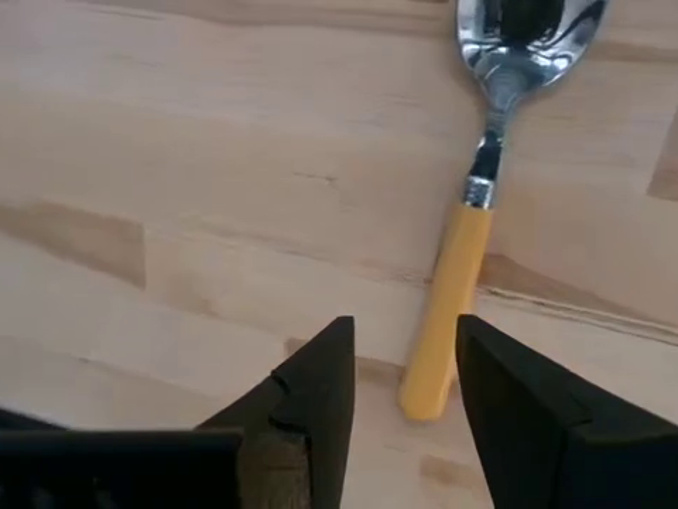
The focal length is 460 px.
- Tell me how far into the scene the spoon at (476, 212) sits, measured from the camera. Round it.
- around 0.16 m
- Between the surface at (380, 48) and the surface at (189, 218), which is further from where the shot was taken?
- the surface at (189, 218)
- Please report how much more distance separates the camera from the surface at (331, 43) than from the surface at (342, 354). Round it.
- around 0.08 m
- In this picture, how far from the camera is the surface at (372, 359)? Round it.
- around 0.20 m
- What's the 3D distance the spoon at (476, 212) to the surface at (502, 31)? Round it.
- around 0.06 m
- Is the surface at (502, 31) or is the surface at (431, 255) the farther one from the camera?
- the surface at (431, 255)
